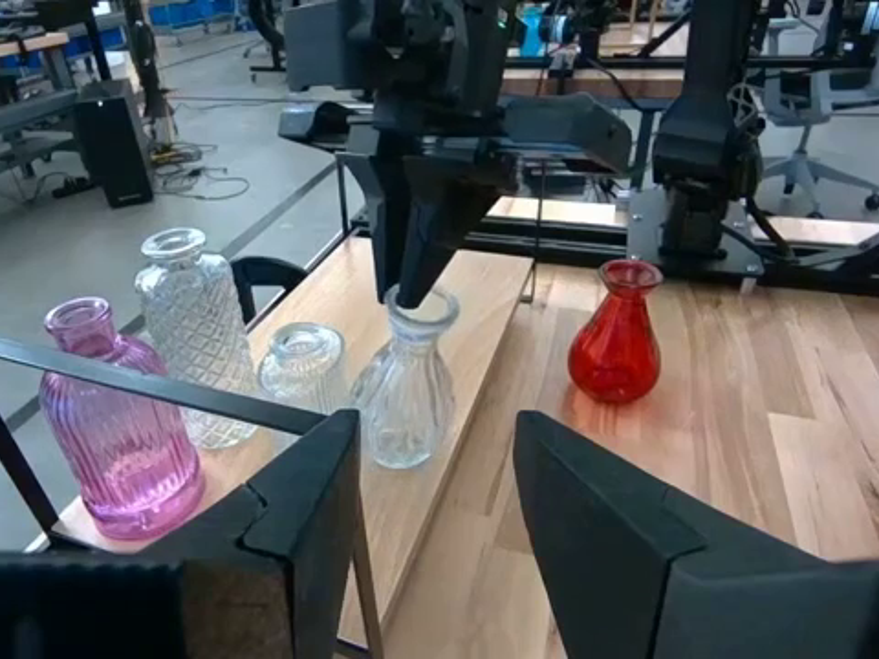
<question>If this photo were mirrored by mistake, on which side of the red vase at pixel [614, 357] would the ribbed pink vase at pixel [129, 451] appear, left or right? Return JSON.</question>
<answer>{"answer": "right"}</answer>
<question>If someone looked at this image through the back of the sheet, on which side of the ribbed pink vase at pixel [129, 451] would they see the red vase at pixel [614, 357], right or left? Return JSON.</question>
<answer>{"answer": "left"}</answer>
